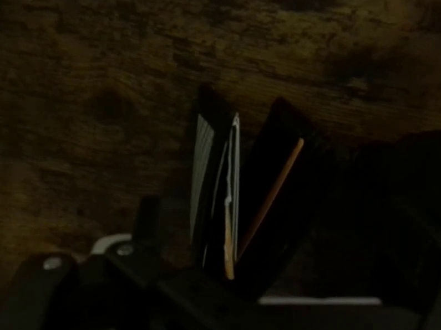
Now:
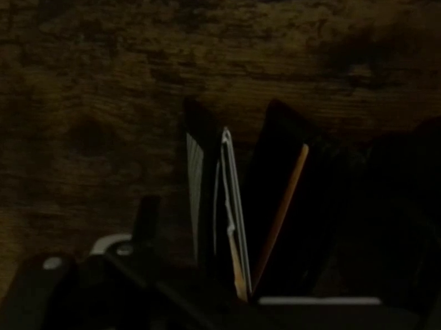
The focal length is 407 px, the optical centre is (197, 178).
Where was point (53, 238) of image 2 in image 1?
[60, 195]
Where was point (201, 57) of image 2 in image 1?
[220, 50]
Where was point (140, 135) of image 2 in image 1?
[154, 111]
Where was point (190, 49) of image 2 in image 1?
[212, 41]
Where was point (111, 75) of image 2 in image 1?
[137, 53]
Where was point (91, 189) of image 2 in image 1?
[102, 154]
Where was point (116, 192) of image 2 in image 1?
[125, 160]
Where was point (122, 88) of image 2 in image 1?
[145, 67]
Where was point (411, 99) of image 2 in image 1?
[398, 115]
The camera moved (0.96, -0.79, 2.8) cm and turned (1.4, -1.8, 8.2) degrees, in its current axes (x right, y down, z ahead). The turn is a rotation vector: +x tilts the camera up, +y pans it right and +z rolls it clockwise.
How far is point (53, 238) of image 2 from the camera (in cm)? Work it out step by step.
Match in image 1: (60, 195)
Lens distortion: small
Corrected for the turn = (60, 195) rotated by (-1.4, 1.8, -8.2) degrees = (78, 223)
Disparity in x = 78 − 53 = 25 px
Pixels from centre = 78 − 197 = -119 px
Depth = (focal length × move right − pixels from centre × move ahead) ÷ disparity = (407 × 0.96 − (-119) × 2.8) ÷ 25 = (390.72 − (-333.2)) ÷ 25 = 723.92 ÷ 25 = 29.0 cm
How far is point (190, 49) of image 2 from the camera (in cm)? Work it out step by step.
Match in image 1: (212, 41)
Lens distortion: small
Corrected for the turn = (212, 41) rotated by (-1.4, 1.8, -8.2) degrees = (206, 50)
Disparity in x = 206 − 190 = 16 px
Pixels from centre = 206 − 197 = 9 px
Depth = (focal length × move right − pixels from centre × move ahead) ÷ disparity = (407 × 0.96 − 9 × 2.8) ÷ 16 = (390.72 − 25.2) ÷ 16 = 365.52 ÷ 16 = 22.8 cm
